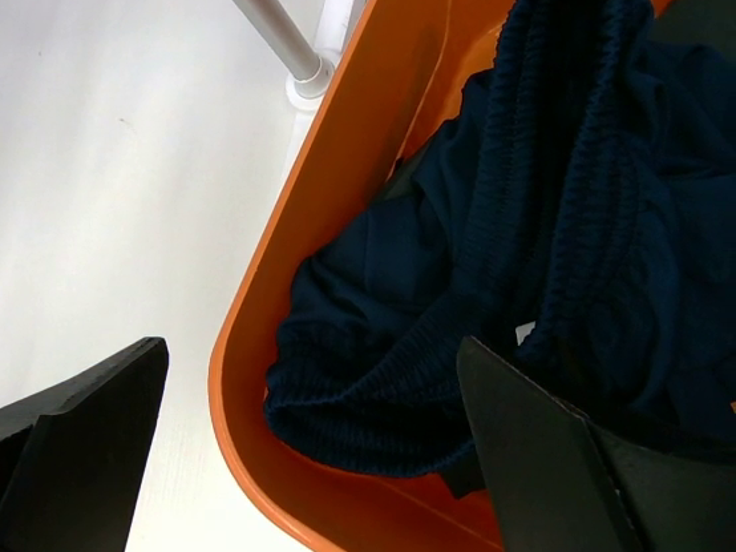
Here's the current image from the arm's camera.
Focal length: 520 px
The distance between the camera and the orange basket at column 338, row 129 comes out to 10.9 inches.
Relative to the end effector, the orange basket at column 338, row 129 falls on the right.
